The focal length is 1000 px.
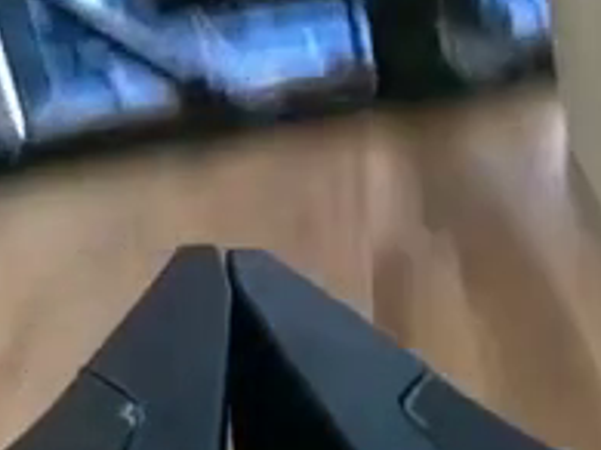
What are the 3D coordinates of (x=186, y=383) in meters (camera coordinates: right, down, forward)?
(-0.009, 0.011, 0.074)

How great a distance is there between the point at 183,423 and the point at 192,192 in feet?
2.165

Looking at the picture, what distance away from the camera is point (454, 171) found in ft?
2.181

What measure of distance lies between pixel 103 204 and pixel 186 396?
676 mm

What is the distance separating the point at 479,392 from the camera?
445 millimetres

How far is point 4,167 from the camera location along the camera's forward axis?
0.826 m

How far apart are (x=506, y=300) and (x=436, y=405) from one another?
444mm

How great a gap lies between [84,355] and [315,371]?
0.475 m

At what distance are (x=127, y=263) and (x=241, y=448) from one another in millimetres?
547

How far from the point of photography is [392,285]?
0.540 m

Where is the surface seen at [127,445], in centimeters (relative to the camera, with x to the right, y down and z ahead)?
(-1.1, 1.4, 6.4)

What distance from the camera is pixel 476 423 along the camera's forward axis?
71 millimetres

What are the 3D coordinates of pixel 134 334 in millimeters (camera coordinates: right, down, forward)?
(-14, 9, 82)

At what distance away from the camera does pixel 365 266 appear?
0.568 meters

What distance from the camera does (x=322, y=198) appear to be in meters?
0.664

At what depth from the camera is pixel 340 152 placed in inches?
28.89

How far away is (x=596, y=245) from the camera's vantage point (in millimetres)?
542
